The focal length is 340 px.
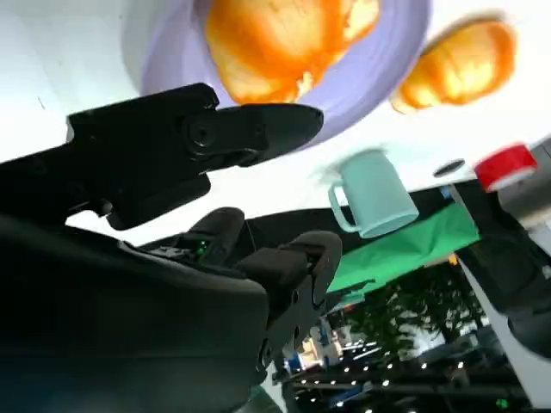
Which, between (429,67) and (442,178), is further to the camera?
(442,178)

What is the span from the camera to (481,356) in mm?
4390

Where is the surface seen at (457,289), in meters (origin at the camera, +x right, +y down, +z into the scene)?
(2.052, 0.907, 3.784)

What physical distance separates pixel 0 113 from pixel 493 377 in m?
5.560

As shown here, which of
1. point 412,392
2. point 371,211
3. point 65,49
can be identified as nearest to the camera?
point 65,49

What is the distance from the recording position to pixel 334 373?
5371 mm

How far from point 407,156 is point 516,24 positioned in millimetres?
224

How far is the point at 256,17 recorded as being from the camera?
170 mm

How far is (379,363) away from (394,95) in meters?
5.537

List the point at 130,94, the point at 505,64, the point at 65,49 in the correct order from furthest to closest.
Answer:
the point at 505,64, the point at 130,94, the point at 65,49

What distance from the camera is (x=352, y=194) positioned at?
1.453 feet

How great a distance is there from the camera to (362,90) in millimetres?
287

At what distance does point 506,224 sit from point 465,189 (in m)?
0.186

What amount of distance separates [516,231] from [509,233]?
2.8 cm

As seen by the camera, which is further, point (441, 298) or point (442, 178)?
point (441, 298)

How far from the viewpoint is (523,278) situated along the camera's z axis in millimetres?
1141

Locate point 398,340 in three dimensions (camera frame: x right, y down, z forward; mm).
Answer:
(1482, 1589, 4065)

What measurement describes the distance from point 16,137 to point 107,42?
10.7cm

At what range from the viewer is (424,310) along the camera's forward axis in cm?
393.5

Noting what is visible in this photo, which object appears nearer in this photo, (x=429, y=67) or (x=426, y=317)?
(x=429, y=67)

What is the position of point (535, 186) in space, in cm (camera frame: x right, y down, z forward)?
(124.3, -11.1, 159.6)

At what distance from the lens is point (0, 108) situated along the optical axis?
214mm

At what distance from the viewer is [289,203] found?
52.0 cm
